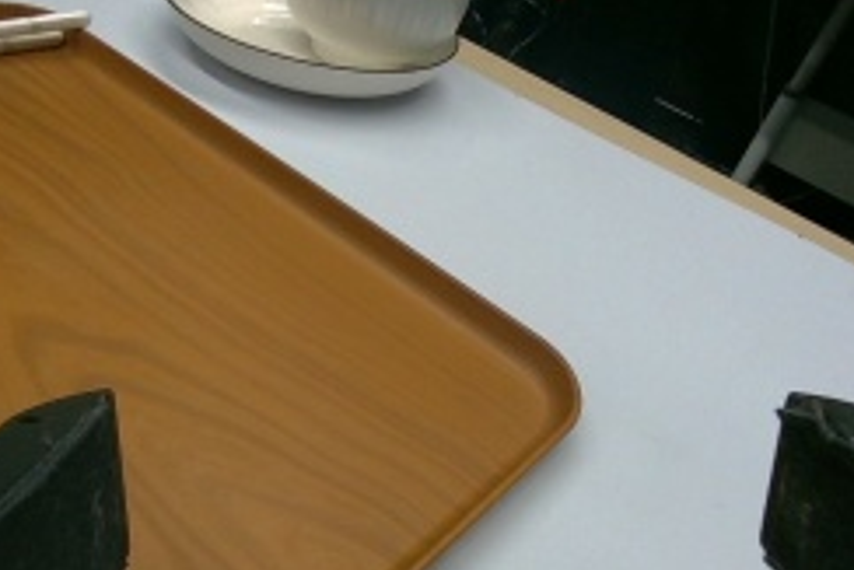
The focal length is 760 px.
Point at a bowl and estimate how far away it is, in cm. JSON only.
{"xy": [379, 8], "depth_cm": 40.6}
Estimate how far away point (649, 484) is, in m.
0.270
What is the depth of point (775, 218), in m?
0.468
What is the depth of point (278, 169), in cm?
34.9
